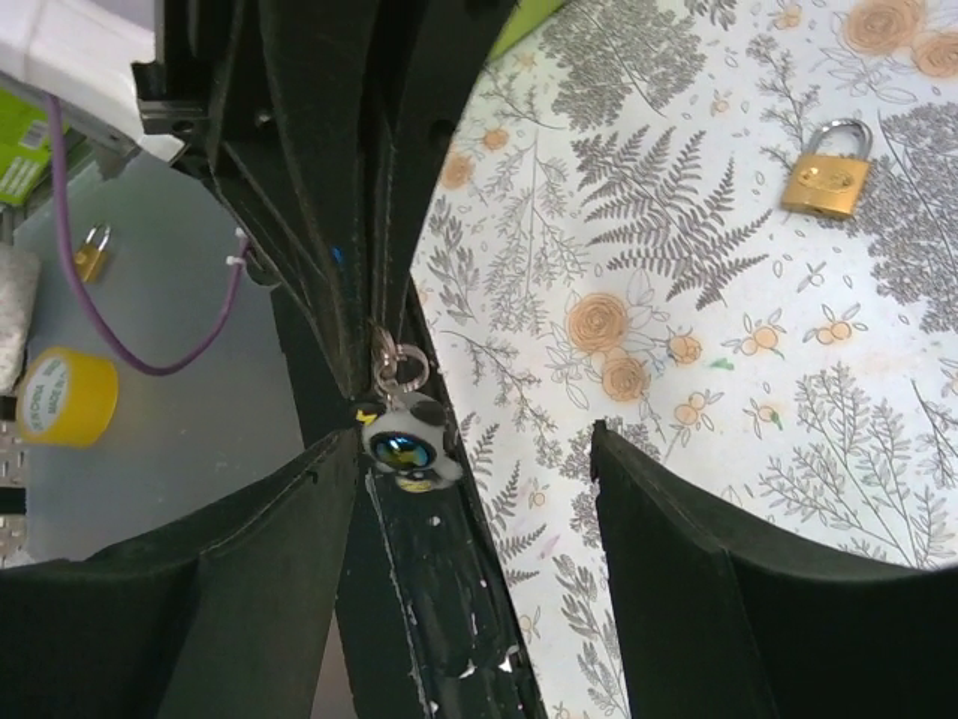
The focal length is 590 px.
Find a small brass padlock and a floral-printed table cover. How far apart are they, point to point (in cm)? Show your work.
Small brass padlock: pixel (827, 183), depth ≈ 32.1 cm
Floral-printed table cover: pixel (614, 268), depth ≈ 37.9 cm
Difference in the image plane ≈ 11.2 cm
Depth difference = 37.9 - 32.1 = 5.8 cm
Total distance = √(difference in the image plane² + depth difference²) = √(11.2² + 5.8²) = 12.6 cm
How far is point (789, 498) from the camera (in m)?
0.304
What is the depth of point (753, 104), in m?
0.363
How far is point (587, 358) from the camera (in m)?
0.373
